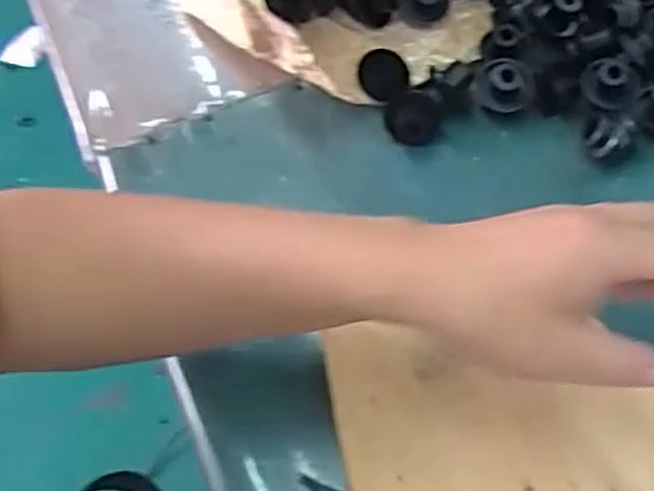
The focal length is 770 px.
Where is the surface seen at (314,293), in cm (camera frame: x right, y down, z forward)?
(-0.3, 2.1, 36.4)

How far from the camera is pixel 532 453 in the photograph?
0.433 metres

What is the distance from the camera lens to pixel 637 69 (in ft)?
1.771

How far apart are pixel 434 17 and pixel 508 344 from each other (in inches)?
14.07

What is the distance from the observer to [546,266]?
1.086ft

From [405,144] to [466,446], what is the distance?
21.4 centimetres

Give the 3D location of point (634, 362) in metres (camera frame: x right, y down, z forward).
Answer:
(0.141, 0.056, 0.343)

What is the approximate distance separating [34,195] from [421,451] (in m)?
0.238

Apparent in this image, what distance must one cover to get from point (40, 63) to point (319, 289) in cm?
155.0

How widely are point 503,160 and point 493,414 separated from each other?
18.8 centimetres

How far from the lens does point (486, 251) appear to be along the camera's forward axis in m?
0.341

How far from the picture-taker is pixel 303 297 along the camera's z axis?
1.207ft

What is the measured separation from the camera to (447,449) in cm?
44.6

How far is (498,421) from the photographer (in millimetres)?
444

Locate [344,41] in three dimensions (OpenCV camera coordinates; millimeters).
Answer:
(15, -160, 608)

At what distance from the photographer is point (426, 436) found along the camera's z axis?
1.481 feet

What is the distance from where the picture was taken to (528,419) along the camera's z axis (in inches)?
17.32
